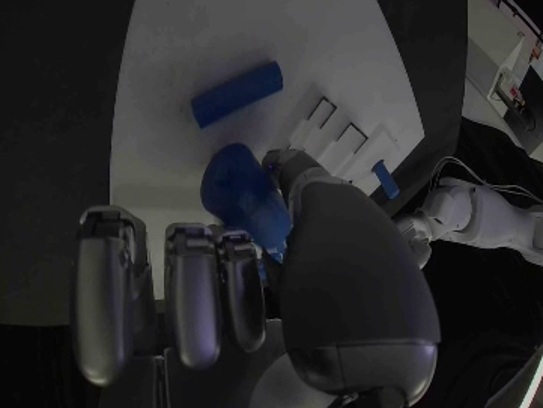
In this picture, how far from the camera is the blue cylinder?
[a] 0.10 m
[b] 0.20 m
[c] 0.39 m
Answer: a
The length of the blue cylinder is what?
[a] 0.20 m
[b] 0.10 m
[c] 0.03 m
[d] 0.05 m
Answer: d
